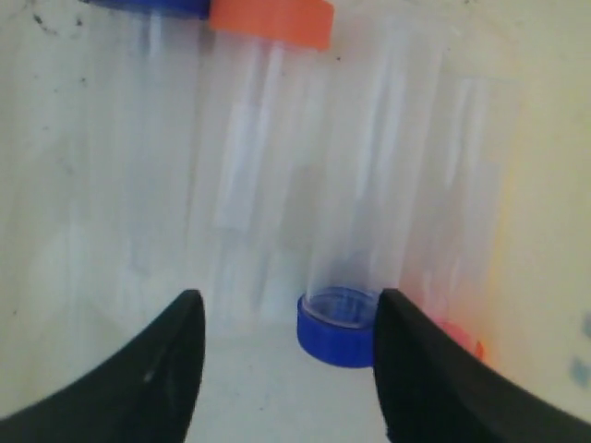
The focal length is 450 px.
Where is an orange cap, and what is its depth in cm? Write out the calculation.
Pixel: (272, 20)
Edge pixels: (210, 25), (331, 25)
Apparent span = 331 - 210 = 121 px
Physical span ~ 3.5 cm
Distance = focal length * physical span / apparent span = 450 * 3.5 / 121 = 13.0 cm
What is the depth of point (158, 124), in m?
0.149
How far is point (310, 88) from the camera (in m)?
0.148
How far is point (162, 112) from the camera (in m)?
0.149
